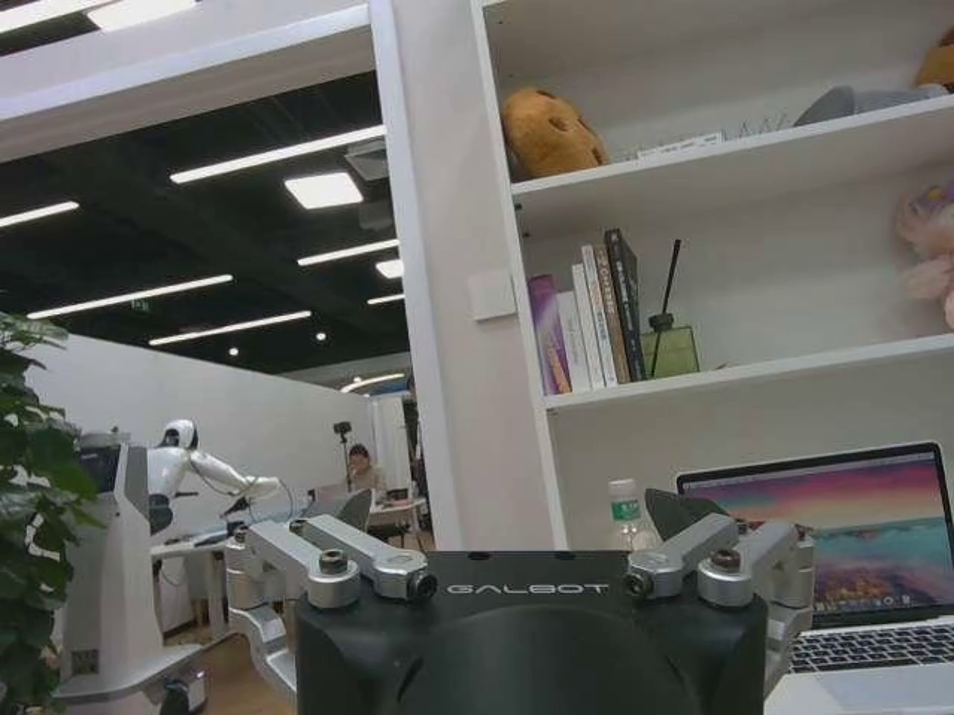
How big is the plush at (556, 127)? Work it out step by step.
Real size ≈ 13.6 cm
Opposite edges: (507, 140), (583, 121)
Apparent size = sqrt((583 - 507)^2 + (140 - 121)^2) = 78 px
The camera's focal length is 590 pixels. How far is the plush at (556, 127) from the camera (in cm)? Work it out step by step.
Depth = focal length * real size / apparent size = 590 * 13.6 / 78 = 102.9 cm
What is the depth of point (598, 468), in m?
1.084
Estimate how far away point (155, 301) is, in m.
6.949
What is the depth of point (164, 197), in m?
4.774
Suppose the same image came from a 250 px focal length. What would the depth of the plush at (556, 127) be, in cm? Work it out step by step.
Depth = focal length * real size / apparent size = 250 * 13.6 / 78 = 43.6 cm
